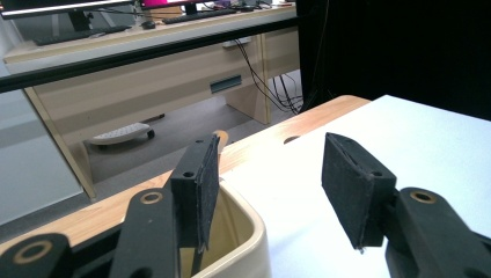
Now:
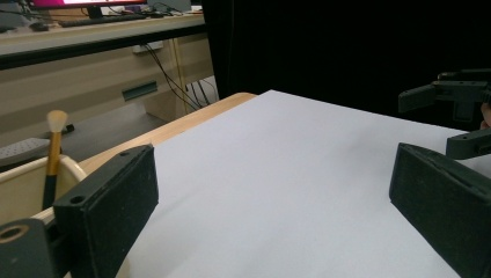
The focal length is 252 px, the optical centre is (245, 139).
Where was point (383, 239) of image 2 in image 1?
out of view
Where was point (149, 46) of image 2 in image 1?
[239, 41]
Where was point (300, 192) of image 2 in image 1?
hidden
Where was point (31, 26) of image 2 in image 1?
[142, 24]
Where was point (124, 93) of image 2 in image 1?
[211, 85]
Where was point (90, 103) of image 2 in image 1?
[183, 94]
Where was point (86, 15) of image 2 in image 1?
[183, 12]
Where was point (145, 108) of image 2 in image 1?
[225, 99]
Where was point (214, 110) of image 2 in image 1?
[321, 114]
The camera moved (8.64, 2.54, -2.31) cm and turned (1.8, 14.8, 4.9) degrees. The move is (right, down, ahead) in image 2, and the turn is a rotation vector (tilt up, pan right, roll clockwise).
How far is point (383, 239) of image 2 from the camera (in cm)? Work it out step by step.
Same point in image 1: out of view, so can't triangulate
Estimated depth ≈ 24.7 cm
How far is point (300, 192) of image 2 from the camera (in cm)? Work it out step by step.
Same point in image 1: hidden, so can't triangulate
Estimated depth ≈ 31.0 cm
